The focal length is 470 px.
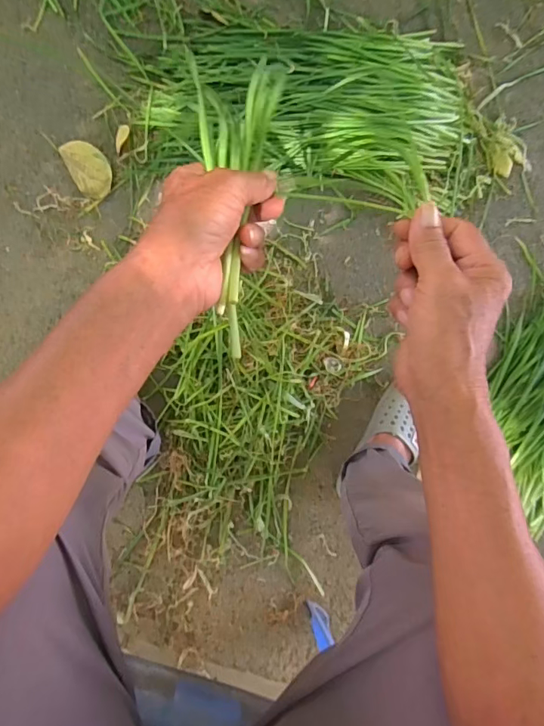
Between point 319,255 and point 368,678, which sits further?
point 319,255

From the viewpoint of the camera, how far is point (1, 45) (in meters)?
0.78

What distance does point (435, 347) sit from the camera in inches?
11.76

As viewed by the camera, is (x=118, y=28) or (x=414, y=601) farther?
(x=118, y=28)

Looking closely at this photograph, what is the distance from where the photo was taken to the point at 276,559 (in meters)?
0.82

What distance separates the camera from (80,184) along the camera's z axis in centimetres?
78.2

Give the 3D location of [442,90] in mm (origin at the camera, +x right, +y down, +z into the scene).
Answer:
(285, -456, 792)

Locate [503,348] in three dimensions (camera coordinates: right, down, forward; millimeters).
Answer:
(427, -27, 873)

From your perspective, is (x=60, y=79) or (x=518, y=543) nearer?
(x=518, y=543)

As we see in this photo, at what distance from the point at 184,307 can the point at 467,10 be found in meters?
0.94

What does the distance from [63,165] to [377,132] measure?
1.712ft

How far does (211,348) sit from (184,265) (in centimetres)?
48.9

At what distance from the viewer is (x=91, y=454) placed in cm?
27.6

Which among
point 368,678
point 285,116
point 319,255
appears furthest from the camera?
point 319,255

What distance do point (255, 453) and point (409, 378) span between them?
1.628 feet

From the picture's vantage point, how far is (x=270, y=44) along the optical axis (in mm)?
750

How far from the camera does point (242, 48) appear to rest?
75.7cm

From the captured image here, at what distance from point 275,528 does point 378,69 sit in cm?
77.8

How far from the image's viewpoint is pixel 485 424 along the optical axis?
11.74 inches

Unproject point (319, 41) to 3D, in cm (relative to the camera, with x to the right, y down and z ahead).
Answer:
(7.8, -52.5, 77.4)

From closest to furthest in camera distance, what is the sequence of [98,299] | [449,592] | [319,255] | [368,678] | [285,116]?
[98,299] → [449,592] → [368,678] → [285,116] → [319,255]

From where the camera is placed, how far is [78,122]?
0.79 m

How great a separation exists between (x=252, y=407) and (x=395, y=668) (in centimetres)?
45.0
